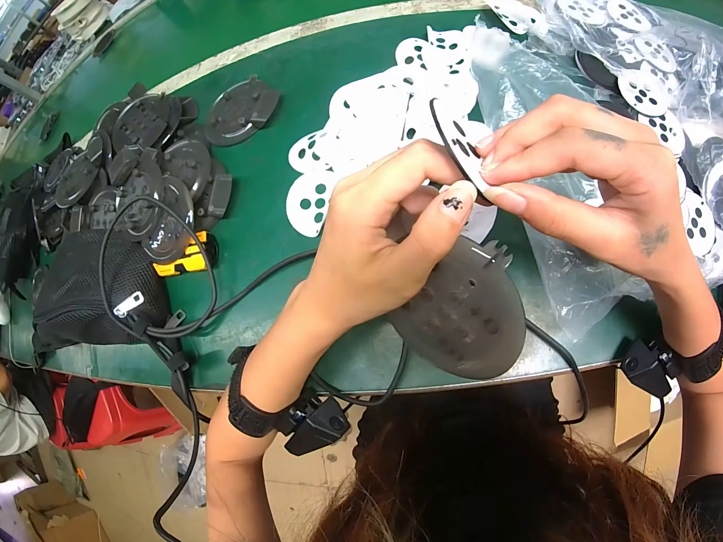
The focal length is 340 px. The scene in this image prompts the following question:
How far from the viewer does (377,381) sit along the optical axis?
26.3 centimetres

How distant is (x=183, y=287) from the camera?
331 millimetres

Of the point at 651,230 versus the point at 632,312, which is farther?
the point at 632,312

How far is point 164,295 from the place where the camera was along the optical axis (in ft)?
1.040

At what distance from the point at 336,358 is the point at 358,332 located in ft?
0.098

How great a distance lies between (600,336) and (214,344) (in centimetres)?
36.0

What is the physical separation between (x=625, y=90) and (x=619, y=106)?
0.067 ft

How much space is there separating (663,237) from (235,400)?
0.278 meters

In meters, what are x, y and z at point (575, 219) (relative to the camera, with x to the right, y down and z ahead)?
(0.088, -0.022, 0.118)

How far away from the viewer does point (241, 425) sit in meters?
0.226

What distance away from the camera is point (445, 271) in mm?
164

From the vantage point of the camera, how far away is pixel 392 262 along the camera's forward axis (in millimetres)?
146

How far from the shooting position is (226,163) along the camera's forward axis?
0.329 metres

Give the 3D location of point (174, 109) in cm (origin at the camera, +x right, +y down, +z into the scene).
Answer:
(-23.9, -20.5, 34.1)

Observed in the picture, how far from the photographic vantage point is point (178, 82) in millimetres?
380

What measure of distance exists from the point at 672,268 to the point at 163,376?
44.4 cm

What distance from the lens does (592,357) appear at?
8.95 inches

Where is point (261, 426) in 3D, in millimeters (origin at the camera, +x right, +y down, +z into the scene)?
(-77, 116, 226)

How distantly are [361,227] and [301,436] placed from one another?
0.661 feet
